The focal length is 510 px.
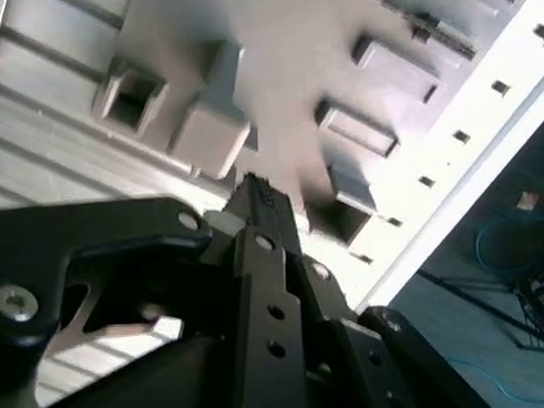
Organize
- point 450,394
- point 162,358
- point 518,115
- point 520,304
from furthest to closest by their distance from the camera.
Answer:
1. point 520,304
2. point 518,115
3. point 450,394
4. point 162,358

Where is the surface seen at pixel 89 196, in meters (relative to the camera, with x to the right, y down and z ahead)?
(-0.143, -0.006, 0.388)

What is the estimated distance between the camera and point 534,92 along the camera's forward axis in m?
0.37

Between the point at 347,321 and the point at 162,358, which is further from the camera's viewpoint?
the point at 347,321

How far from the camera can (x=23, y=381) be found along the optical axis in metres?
0.07

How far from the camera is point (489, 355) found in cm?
160.0

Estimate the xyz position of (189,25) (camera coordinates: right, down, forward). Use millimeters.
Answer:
(-53, -113, 328)

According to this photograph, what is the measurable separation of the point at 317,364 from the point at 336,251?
32.0 centimetres

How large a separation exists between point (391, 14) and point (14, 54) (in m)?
0.25

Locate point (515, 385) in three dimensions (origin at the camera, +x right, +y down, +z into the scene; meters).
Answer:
(0.779, 0.585, 1.672)

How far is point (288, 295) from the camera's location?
0.10 metres

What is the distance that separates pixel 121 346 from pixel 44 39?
0.909ft

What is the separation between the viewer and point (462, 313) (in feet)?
4.94

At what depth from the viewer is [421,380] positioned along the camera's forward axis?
0.354 feet

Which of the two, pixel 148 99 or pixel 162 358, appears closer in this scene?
pixel 162 358

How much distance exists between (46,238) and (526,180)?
137.5 centimetres

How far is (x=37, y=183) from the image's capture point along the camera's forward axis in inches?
14.93

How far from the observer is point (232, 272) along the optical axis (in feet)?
0.36

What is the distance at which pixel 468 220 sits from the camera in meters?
1.34

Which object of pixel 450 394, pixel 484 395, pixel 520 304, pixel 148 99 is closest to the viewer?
pixel 450 394

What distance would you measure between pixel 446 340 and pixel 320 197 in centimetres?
133.8

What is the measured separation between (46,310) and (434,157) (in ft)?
1.15

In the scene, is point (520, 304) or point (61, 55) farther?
point (520, 304)
